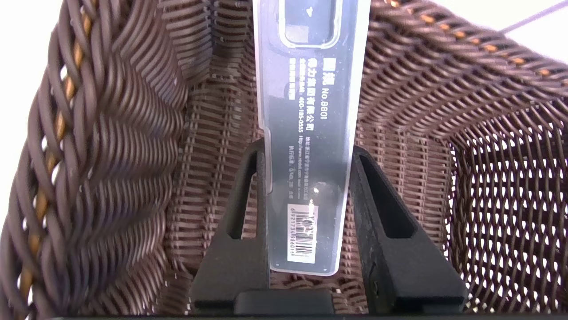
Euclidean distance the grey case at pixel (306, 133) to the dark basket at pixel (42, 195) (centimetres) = 10.5
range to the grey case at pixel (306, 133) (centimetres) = 14.4
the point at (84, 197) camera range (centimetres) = 9.7
